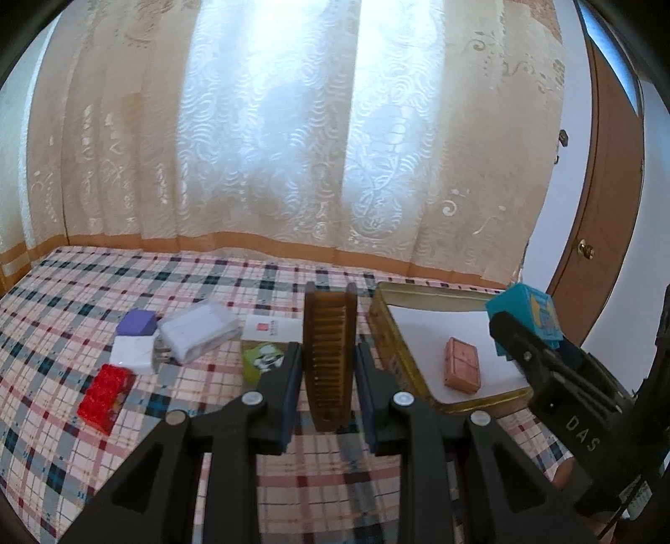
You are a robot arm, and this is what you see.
> In three-dimensional space, how far apart are the spot at pixel <493, 362> and the spot at pixel <370, 169>?
343 millimetres
> The spot at pixel <124, 332> is how far from the spot at pixel <499, 135>?
630 millimetres
> Of the spot at pixel <370, 169> and the spot at pixel <124, 332>, which is a longer way from the camera?
The spot at pixel <370, 169>
> Work out how far the spot at pixel <499, 135> is from the camera's viewpoint.
329 millimetres
> The spot at pixel <459, 400> and the spot at pixel <493, 362>: which is further from the camera?
The spot at pixel <493, 362>
> camera to the spot at pixel <399, 365> distance pls
233 millimetres
